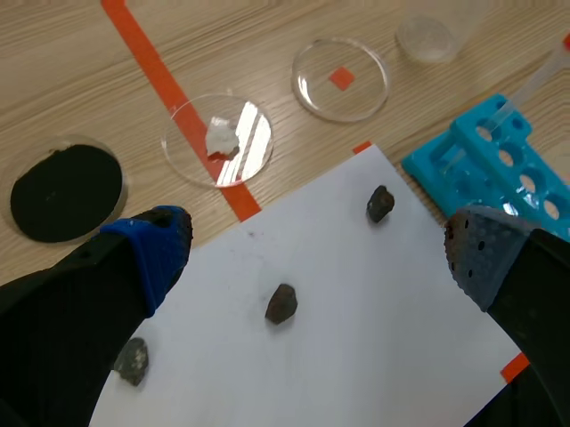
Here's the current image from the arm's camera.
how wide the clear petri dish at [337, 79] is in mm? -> The width across the clear petri dish at [337, 79] works out to 92 millimeters.
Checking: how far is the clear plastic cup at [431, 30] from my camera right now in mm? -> From the viewpoint of this photo, the clear plastic cup at [431, 30] is 309 millimeters away.
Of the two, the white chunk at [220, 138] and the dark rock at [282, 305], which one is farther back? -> Of the pair the white chunk at [220, 138] and the dark rock at [282, 305], the one farther out is the white chunk.
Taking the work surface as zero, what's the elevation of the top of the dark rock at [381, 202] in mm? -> Measured up from the work surface, the highest point of the dark rock at [381, 202] is at 21 millimeters.
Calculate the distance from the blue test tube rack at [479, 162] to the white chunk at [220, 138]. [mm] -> The straight-line distance between the blue test tube rack at [479, 162] and the white chunk at [220, 138] is 189 millimeters.
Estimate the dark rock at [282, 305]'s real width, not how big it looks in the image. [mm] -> For the dark rock at [282, 305], the width is 20 millimeters.
